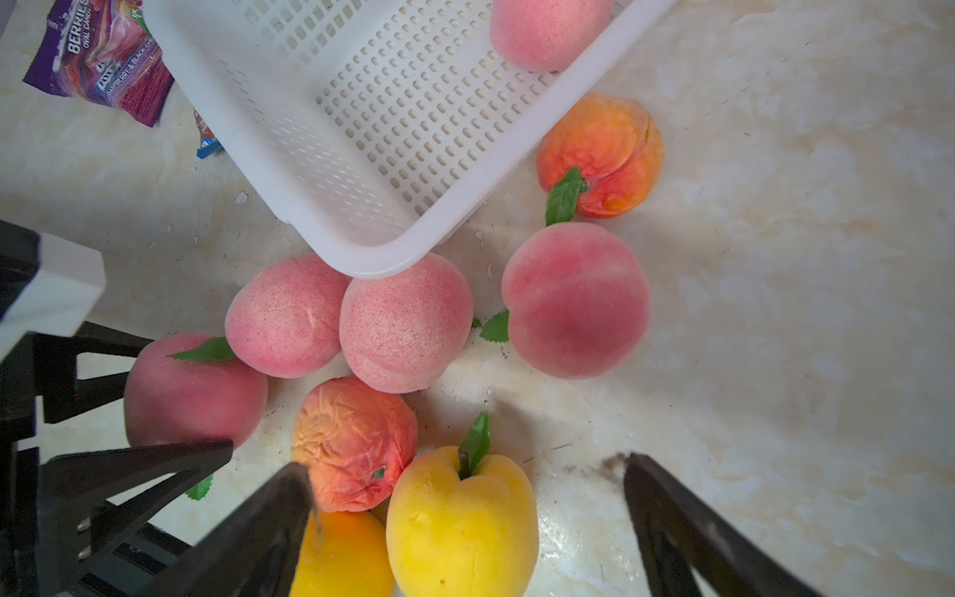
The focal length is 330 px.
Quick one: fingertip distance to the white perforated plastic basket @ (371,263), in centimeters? 9.6 centimeters
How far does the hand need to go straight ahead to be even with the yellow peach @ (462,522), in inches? 1.3 inches
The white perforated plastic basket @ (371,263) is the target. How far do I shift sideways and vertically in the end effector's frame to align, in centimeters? left: 4.5 centimeters, up: 2.9 centimeters
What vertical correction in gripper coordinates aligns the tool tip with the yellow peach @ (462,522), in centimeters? down: 7.7 centimeters
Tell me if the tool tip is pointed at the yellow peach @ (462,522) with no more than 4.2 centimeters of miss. no
